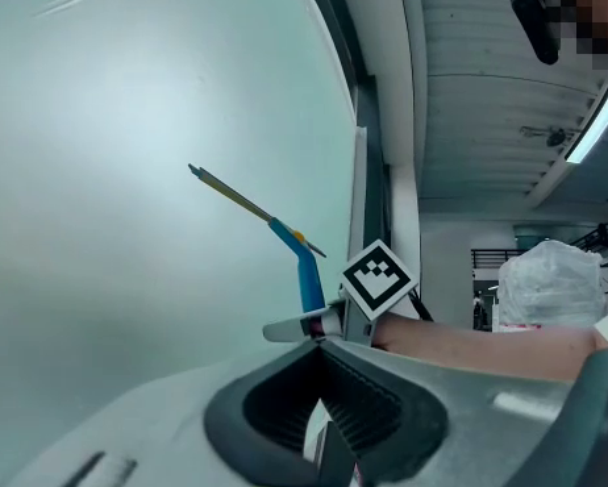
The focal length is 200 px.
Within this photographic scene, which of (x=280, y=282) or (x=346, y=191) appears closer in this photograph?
(x=280, y=282)

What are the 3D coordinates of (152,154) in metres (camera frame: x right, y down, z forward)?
(-0.130, -0.075, 0.139)

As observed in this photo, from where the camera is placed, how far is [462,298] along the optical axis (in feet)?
4.012

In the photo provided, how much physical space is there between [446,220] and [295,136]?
9.988 feet

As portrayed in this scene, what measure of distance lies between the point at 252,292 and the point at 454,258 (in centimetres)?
165.6

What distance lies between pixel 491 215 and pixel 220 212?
3473 millimetres

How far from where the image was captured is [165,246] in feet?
0.514

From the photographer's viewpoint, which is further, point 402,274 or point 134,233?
point 402,274

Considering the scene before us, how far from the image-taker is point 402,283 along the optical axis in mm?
181

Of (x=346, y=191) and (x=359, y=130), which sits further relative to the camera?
(x=359, y=130)

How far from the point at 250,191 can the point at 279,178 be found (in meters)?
0.078

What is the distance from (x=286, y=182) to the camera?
1.105 feet

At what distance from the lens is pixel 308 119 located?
408 mm

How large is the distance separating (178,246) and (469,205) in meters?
3.438

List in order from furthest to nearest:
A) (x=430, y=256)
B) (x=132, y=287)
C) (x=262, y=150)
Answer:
1. (x=430, y=256)
2. (x=262, y=150)
3. (x=132, y=287)

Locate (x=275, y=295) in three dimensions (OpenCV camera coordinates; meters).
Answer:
(-0.046, 0.084, 0.313)

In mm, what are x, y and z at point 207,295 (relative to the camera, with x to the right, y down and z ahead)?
(-103, 55, 197)

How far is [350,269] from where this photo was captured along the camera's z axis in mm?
203

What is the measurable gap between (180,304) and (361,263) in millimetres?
184

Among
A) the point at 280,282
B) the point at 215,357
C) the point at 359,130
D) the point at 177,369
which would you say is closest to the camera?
the point at 177,369

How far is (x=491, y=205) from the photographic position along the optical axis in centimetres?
222.1

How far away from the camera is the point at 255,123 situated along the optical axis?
0.844 ft

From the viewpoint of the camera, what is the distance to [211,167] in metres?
0.198
